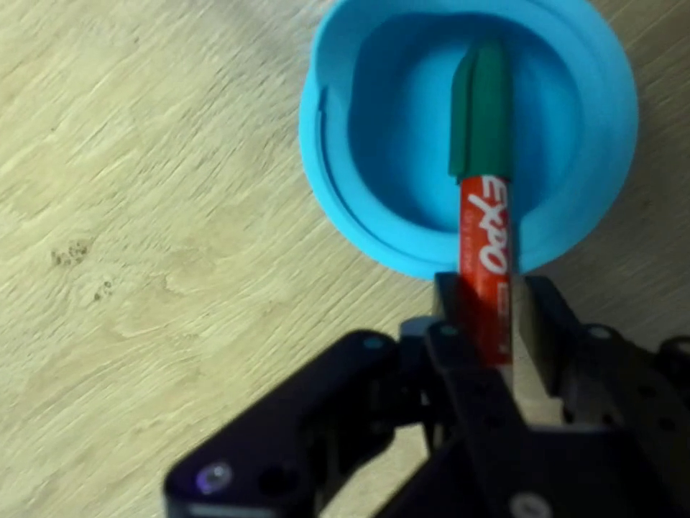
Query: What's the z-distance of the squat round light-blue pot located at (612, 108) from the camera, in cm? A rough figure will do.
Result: Close to 16 cm.
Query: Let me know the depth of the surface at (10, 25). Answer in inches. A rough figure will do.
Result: I'd estimate 10 in.
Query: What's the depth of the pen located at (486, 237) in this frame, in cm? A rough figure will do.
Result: Around 16 cm.
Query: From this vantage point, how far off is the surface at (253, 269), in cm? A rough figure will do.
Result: Looks like 29 cm.
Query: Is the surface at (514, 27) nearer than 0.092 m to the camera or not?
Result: No.
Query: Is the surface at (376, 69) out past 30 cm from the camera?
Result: No.
